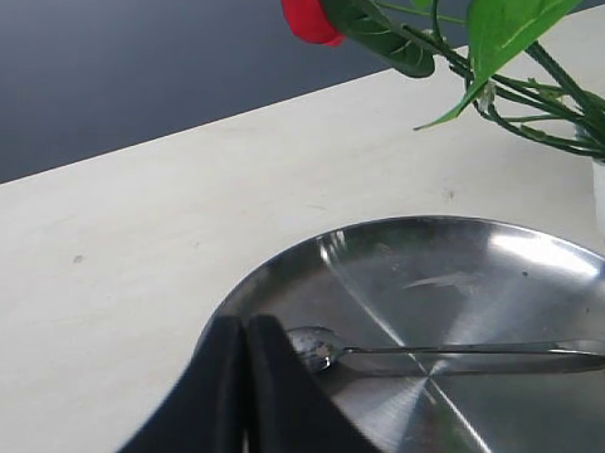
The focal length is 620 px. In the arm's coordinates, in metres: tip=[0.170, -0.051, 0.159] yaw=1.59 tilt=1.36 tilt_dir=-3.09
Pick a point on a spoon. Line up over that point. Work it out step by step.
Spoon: pixel (318, 346)
Going straight down, the gripper lands: below the picture
Offset right in the picture: about 0.017 m
Offset up in the picture: about 0.176 m
Picture right, in the arm's axes = (cos(yaw), sin(yaw)) = (cos(1.59), sin(1.59)) = (-0.019, 1.000)
Picture up, in the arm's axes = (-sin(yaw), cos(yaw)) = (-1.000, -0.019)
Move = offset right * picture right + offset up * picture up = 0.017 * (-0.019, 1.000) + 0.176 * (-1.000, -0.019) = (-0.176, 0.014) m
New position = tip + move = (0.170, -0.051) + (-0.176, 0.014) = (-0.006, -0.037) m
Length of the move = sqrt((-0.176)^2 + 0.014^2) = 0.177 m
Already lined up (within 0.02 m)? 0.177 >= 0.02, so no
